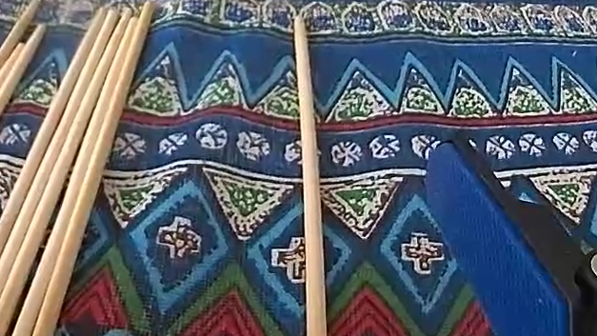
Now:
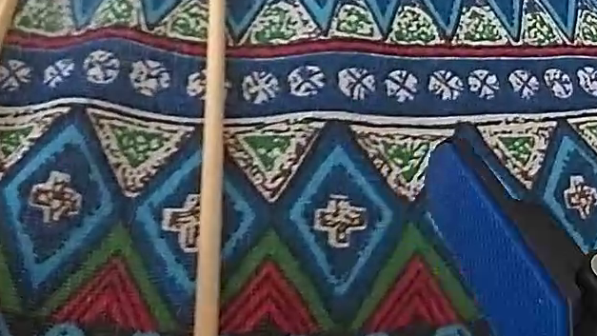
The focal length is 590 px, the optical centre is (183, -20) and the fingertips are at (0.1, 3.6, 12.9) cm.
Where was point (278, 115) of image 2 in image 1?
[364, 173]
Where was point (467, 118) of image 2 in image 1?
[520, 172]
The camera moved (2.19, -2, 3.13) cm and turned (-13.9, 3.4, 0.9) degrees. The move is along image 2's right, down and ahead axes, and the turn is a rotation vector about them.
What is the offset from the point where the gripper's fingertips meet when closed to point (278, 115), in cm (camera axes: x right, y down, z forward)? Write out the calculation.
Match in image 1: (364, 173)
Lens distortion: too large to triangulate
Depth by eye ≈ 15.9 cm
Right of the camera = (x − centre x) × depth ÷ focal length = (278 − 183) × 15.9 ÷ 590 = 2.6 cm
Down from the camera = (y − centre y) × depth ÷ focal length = (115 − (-20)) × 15.9 ÷ 590 = 3.6 cm
Offset = (right, down, depth) − fingertips = (2.6, 3.6, 15.9) − (0.1, 3.6, 12.9) = (2.5, 0.0, 3.0) cm
Is that point where the fingertips would close? no
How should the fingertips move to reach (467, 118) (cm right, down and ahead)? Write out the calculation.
Match in image 1: (520, 172)
Lens distortion: too large to triangulate
Depth by eye ≈ 15.5 cm
Right of the camera ≈ 8.3 cm
Down from the camera ≈ 4.1 cm
Offset = (right, down, depth) − fingertips = (8.3, 4.1, 15.5) − (0.1, 3.6, 12.9) = (8.2, 0.5, 2.6) cm
Is that point where the fingertips would close? no
